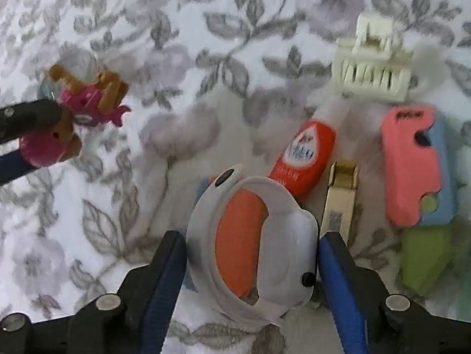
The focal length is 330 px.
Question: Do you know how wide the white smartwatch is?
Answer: 2.3 in

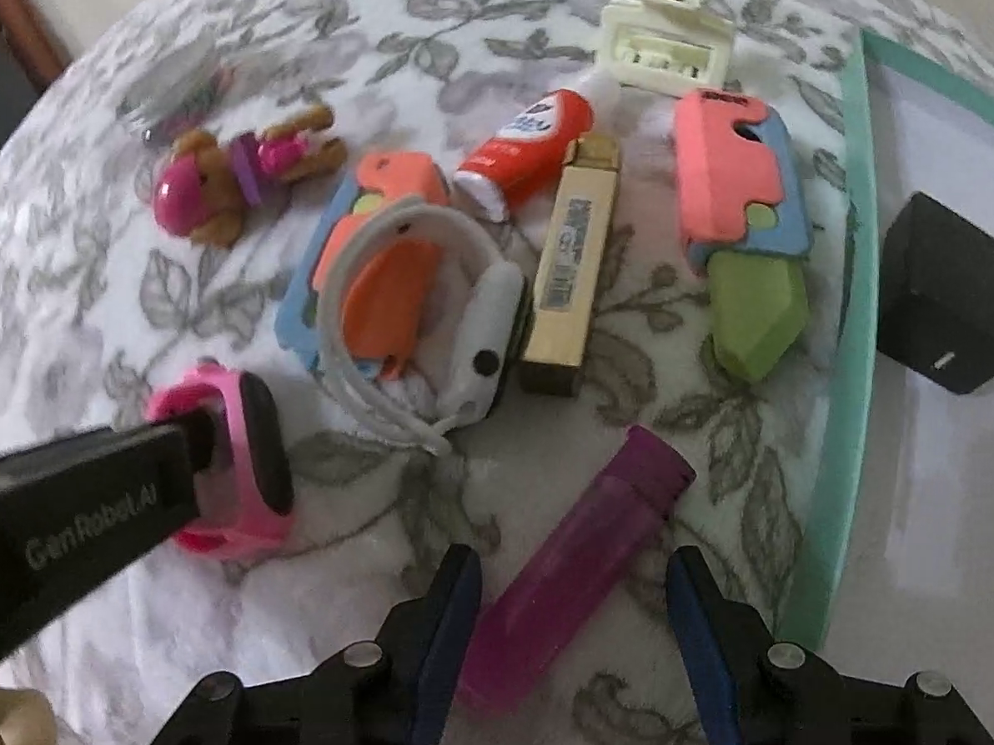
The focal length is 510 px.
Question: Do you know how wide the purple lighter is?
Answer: 0.8 in

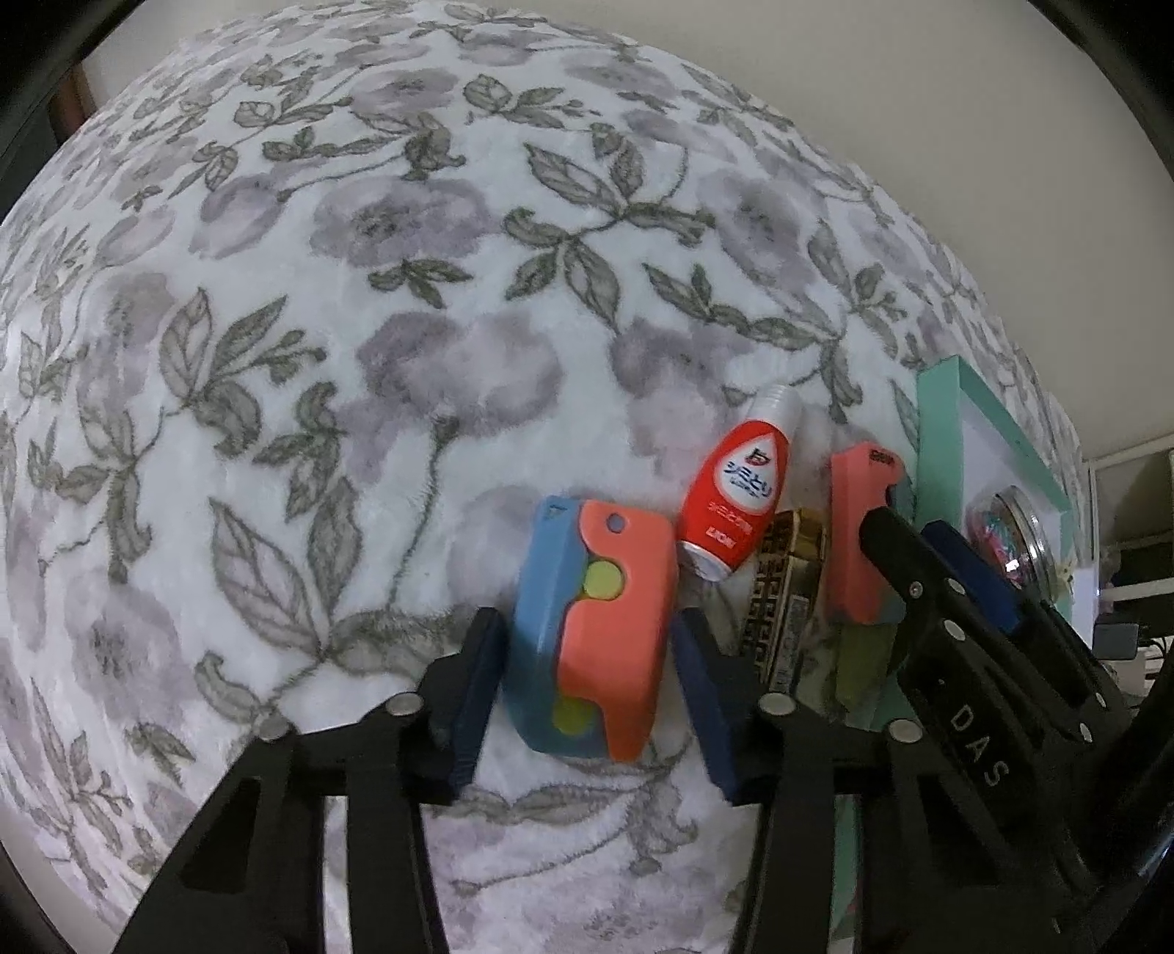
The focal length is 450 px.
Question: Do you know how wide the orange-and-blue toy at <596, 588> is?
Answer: 1.6 in

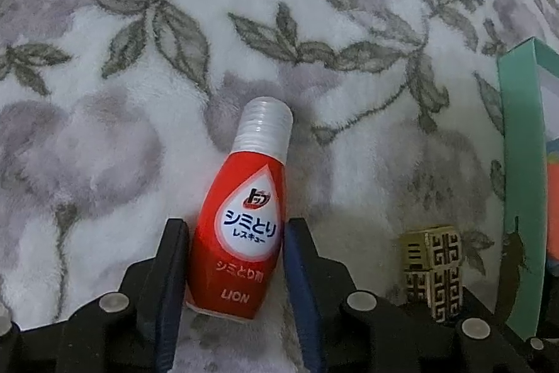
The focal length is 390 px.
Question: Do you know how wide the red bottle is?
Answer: 1.0 in

